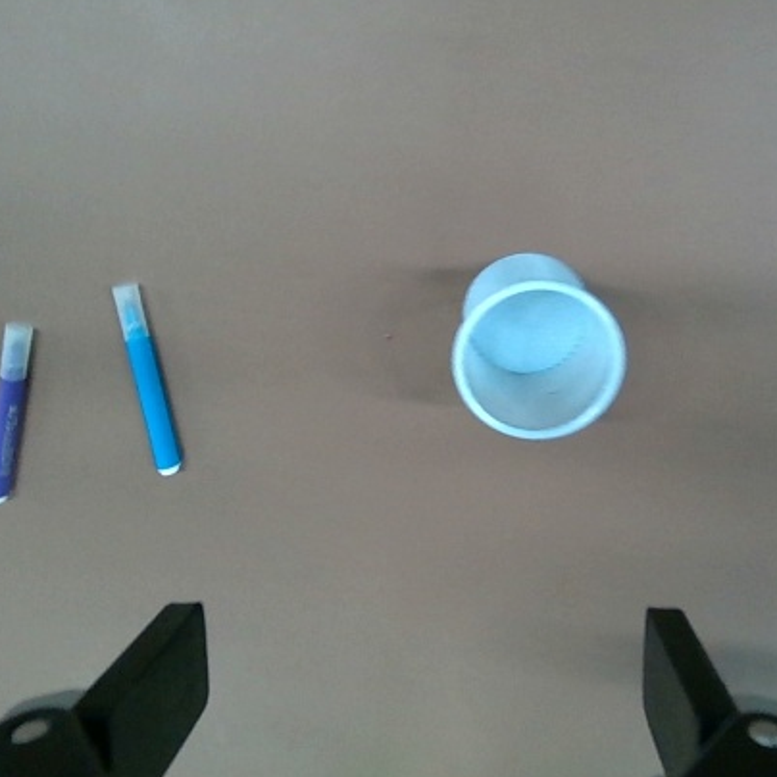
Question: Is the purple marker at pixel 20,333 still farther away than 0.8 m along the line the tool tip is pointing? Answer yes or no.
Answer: no

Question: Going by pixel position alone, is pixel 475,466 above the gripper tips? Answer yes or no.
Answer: Yes.

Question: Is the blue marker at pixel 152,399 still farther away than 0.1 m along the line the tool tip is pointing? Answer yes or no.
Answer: yes

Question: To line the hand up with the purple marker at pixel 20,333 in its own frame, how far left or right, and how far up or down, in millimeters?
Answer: It's 287 mm left and 37 mm up.

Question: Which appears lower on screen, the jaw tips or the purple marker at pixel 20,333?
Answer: The jaw tips are lower in the image.

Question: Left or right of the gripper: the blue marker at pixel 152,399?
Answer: I'd say left.

